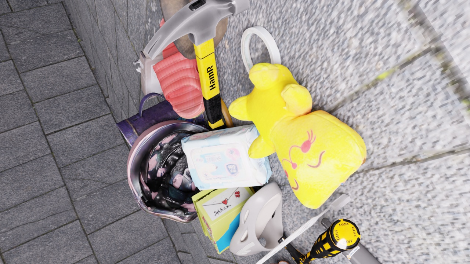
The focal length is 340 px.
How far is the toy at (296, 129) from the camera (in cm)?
46.0
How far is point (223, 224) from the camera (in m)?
0.75
